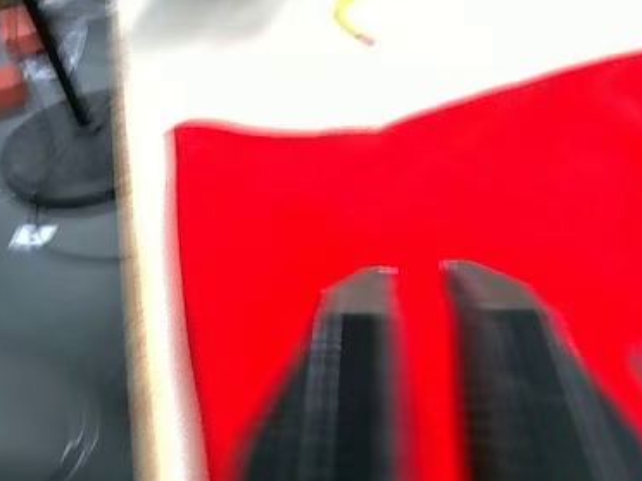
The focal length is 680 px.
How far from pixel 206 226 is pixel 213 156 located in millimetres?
30

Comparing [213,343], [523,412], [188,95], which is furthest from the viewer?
[188,95]

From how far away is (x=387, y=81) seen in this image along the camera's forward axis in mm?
273

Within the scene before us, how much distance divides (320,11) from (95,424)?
0.953 ft

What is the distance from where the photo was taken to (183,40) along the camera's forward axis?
0.992 feet

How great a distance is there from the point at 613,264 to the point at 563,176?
0.110 ft

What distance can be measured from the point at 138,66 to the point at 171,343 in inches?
6.20

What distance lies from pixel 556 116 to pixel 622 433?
0.566 feet

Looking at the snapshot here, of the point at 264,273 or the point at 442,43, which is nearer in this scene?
the point at 264,273

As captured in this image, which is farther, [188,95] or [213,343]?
[188,95]

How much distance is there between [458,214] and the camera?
195mm

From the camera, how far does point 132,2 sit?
33.0 cm

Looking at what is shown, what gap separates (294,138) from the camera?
223 mm

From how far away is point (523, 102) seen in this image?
227mm

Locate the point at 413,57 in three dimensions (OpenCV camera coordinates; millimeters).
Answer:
(40, -78, 285)

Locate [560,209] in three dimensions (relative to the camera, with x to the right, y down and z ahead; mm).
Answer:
(70, -9, 192)

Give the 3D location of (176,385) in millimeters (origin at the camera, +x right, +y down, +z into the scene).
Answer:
(-34, 35, 168)

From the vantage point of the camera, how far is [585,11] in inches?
11.89

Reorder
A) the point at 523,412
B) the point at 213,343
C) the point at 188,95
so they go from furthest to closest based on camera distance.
the point at 188,95 → the point at 213,343 → the point at 523,412

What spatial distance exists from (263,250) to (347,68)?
12.2cm

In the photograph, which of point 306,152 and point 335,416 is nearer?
point 335,416

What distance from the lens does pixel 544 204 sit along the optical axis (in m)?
0.194

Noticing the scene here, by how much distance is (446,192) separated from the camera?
0.662ft
